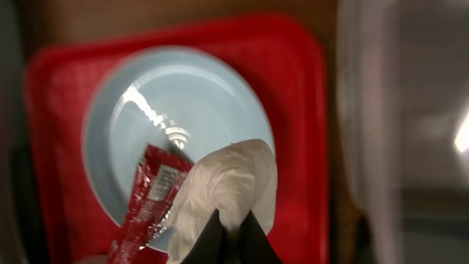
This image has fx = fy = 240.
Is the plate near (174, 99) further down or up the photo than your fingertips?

up

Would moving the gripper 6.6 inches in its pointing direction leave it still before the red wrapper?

no

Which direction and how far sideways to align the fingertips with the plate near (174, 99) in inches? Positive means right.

-2.1

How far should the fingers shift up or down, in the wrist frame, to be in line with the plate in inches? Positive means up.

0.3

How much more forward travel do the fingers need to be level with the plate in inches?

5.5

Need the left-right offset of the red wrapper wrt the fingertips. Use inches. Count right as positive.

-2.5

